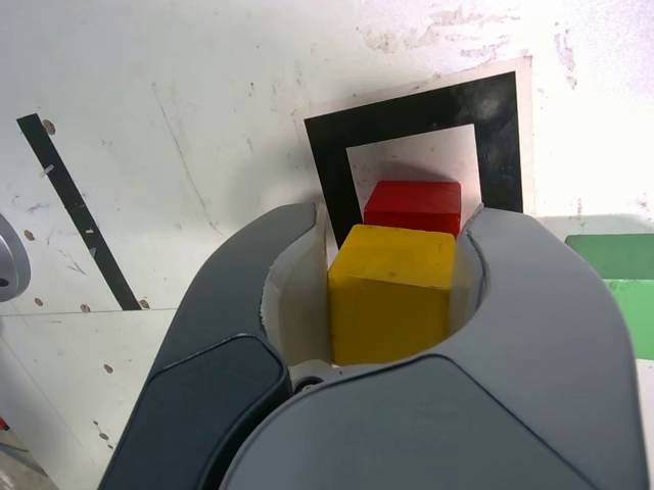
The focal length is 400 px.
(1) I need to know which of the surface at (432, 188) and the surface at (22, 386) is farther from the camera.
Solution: the surface at (22, 386)
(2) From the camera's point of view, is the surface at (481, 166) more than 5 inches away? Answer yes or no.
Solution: yes
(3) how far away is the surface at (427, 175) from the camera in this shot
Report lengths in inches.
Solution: 7.7 inches
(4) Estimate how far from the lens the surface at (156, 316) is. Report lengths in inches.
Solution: 12.0 inches
